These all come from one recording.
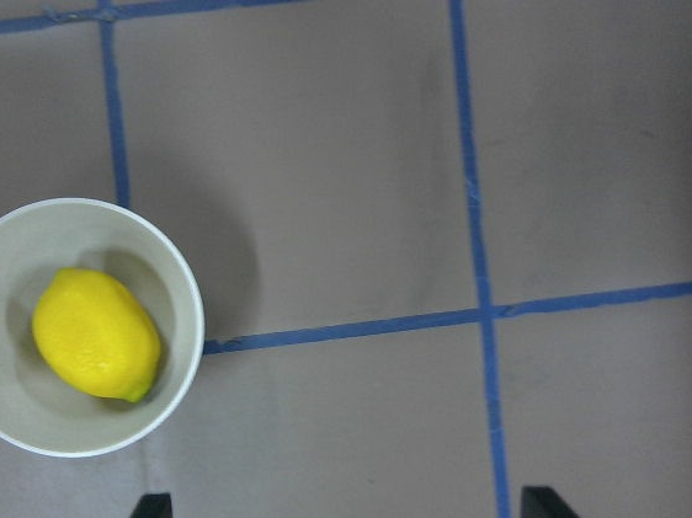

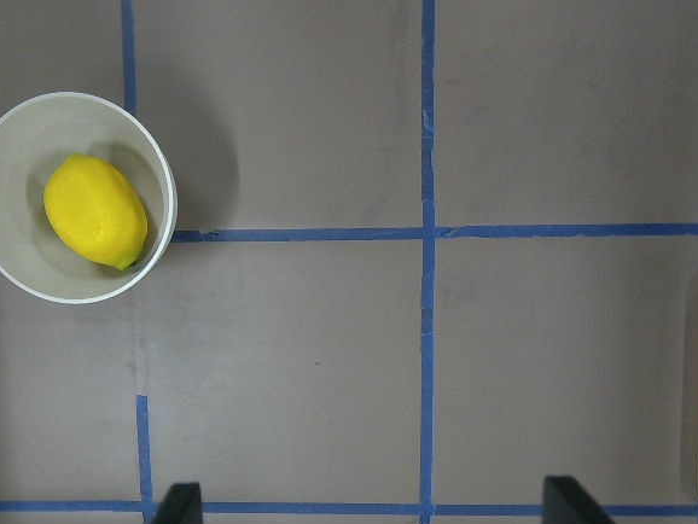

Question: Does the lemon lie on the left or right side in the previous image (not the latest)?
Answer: left

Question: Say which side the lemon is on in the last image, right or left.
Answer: left

